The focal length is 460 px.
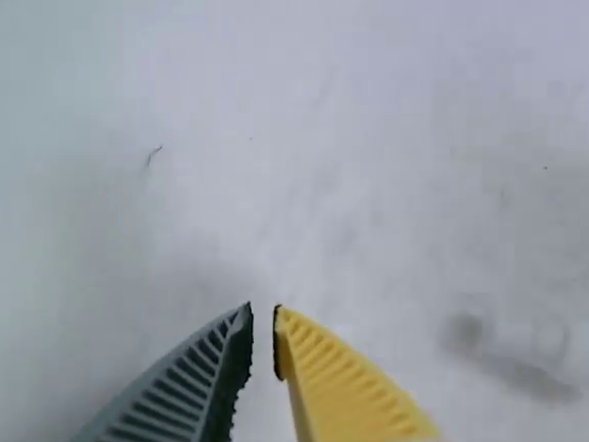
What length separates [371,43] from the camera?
0.823ft

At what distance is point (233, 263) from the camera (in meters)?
0.19

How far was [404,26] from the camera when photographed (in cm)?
25.6

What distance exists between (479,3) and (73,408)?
0.28m

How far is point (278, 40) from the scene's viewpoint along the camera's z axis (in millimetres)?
253

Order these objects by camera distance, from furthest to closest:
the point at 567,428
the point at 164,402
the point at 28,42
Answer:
the point at 28,42 > the point at 567,428 > the point at 164,402

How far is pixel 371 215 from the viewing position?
20.0 centimetres

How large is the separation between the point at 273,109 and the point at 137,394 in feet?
0.55

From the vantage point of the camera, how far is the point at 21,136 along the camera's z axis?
0.731 ft

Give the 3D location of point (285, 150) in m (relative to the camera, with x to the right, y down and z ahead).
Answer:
(-0.004, -0.034, 0.218)

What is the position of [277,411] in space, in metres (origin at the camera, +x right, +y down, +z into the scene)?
(-0.006, 0.068, 0.163)

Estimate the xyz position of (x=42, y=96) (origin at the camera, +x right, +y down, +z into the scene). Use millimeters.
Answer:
(-129, -64, 235)

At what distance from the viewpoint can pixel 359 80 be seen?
238mm

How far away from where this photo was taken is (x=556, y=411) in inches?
6.36

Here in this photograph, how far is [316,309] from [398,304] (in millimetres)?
33

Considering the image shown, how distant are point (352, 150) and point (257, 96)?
5.8 centimetres

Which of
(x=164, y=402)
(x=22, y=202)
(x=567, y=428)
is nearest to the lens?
(x=164, y=402)

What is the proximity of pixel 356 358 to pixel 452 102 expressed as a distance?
0.542 feet

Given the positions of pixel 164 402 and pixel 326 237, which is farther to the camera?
pixel 326 237

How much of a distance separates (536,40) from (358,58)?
9.5 cm

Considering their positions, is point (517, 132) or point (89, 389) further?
point (517, 132)

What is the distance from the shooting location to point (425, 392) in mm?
166
